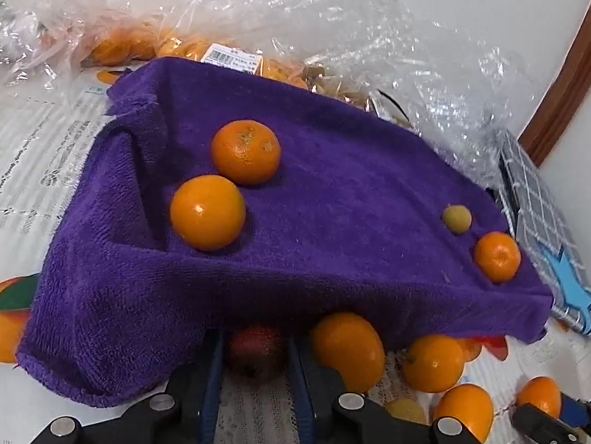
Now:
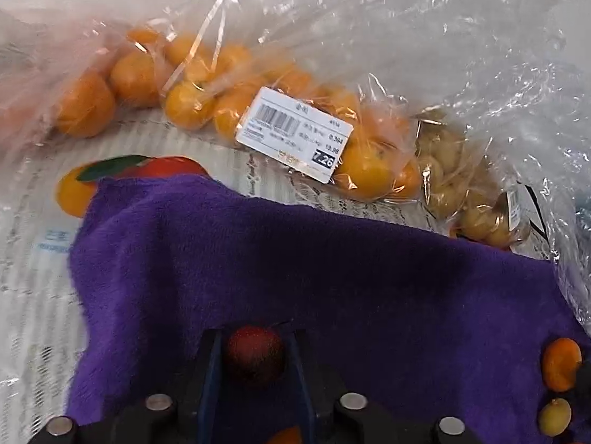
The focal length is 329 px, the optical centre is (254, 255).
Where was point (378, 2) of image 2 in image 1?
[278, 2]
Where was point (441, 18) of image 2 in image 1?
[316, 8]
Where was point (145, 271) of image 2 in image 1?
[161, 71]
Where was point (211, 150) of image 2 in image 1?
hidden
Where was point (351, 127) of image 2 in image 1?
[261, 57]
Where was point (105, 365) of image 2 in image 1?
[142, 85]
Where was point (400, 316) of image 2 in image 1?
[298, 131]
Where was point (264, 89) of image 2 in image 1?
[214, 44]
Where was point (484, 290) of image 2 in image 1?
[360, 136]
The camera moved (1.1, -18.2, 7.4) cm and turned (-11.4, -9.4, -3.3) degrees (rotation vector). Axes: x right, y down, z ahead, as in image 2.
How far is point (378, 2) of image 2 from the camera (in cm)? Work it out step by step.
Match in image 1: (278, 2)
Lens distortion: too large to triangulate
Depth by eye: about 15.0 cm
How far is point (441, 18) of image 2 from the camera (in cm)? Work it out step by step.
Match in image 1: (316, 8)
Lens distortion: too large to triangulate
Depth by eye: about 15.0 cm
